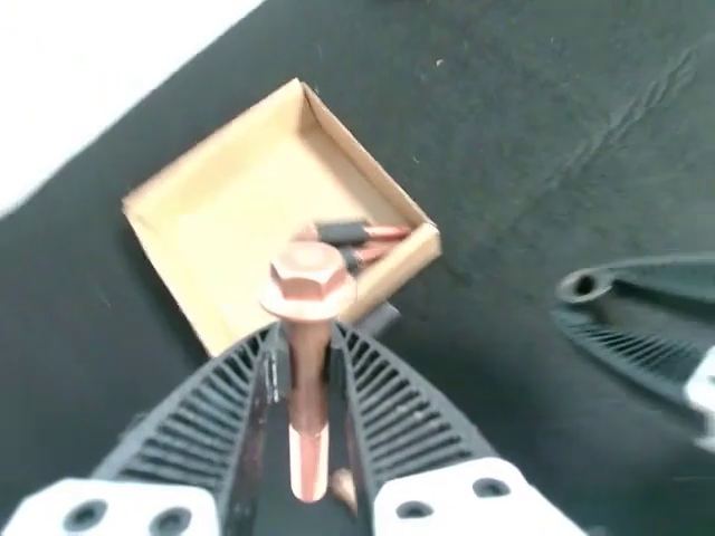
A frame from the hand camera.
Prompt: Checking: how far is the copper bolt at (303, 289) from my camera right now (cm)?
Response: Roughly 11.6 cm from the viewpoint.

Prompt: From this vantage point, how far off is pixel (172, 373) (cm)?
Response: Its depth is about 36.1 cm.

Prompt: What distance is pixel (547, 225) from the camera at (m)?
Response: I'd estimate 0.332 m.

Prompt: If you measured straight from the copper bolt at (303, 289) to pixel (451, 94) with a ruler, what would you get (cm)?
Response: 32.5 cm or so.

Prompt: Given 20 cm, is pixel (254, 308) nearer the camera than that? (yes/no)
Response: no

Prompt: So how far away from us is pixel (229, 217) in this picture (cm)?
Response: 40.3 cm or so.

